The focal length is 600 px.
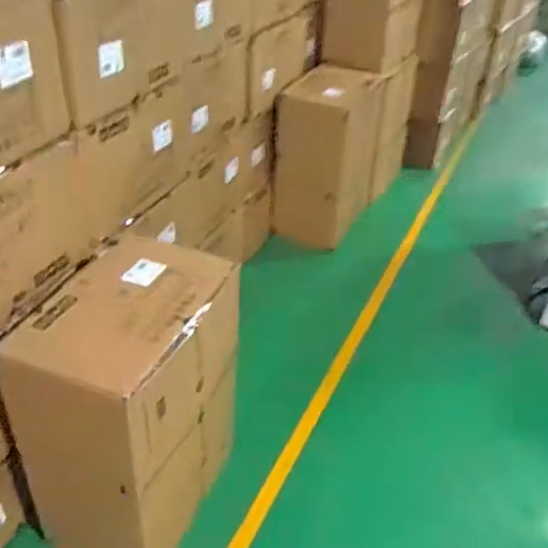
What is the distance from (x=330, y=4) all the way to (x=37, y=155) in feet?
5.878

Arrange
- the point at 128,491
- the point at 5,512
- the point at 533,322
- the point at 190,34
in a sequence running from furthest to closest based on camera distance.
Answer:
the point at 533,322, the point at 190,34, the point at 5,512, the point at 128,491

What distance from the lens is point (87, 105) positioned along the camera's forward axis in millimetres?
1444

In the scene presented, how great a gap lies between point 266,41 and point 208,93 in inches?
18.28

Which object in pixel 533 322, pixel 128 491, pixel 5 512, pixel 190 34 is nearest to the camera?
pixel 128 491

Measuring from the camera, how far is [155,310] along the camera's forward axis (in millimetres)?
1393

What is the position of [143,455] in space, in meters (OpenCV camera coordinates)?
(-0.268, 0.375, 1.241)

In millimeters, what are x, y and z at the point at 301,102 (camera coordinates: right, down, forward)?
(121, -739, 2570)

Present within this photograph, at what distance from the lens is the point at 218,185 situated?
2.274 meters

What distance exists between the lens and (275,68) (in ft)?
7.995

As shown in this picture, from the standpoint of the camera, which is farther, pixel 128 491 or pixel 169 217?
pixel 169 217

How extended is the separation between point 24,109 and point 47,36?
16.6 cm

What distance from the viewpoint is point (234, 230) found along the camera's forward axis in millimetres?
2385

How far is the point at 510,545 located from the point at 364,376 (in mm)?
731

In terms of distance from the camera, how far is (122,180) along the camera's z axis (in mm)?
1655

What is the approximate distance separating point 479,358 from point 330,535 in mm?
1037

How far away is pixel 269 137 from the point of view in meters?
2.596

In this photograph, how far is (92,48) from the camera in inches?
55.81

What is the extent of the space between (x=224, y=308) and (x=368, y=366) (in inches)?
34.35

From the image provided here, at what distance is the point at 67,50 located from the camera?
135.8 centimetres

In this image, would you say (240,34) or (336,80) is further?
(336,80)

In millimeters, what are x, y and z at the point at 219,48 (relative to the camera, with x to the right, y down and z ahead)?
(-180, -750, 2001)

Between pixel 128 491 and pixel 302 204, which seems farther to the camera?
pixel 302 204
